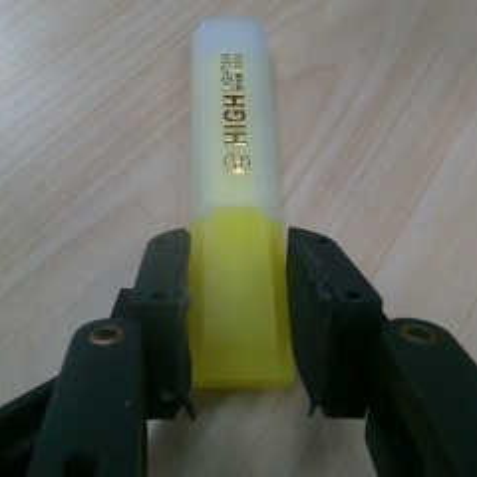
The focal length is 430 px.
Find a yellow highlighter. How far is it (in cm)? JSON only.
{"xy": [239, 326], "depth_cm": 8.7}
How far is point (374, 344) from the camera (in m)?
0.072
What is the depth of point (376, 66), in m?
0.155
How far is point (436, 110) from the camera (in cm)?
14.5
